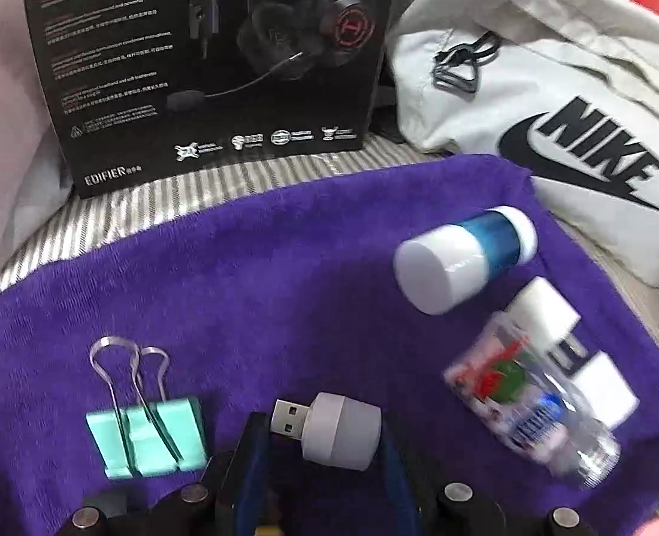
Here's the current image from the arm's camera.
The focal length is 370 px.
which one is more distant the spot at pixel (x=215, y=340) or the spot at pixel (x=514, y=385)
Answer in JSON. Answer: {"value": "spot at pixel (x=215, y=340)"}
which one is more distant the spot at pixel (x=356, y=454) or the spot at pixel (x=443, y=484)
Answer in JSON. Answer: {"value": "spot at pixel (x=356, y=454)"}
which one is more distant the spot at pixel (x=346, y=111) or the spot at pixel (x=160, y=340)
Answer in JSON. Answer: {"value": "spot at pixel (x=346, y=111)"}
How far are the spot at pixel (x=215, y=340) and the spot at pixel (x=514, y=385) from each other in millimeters? Answer in JSON. Answer: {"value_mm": 122}
Roughly how far is the spot at pixel (x=160, y=340) from the spot at pixel (x=443, y=484) in the actual scene in millimeters? Answer in JSON. Answer: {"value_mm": 125}
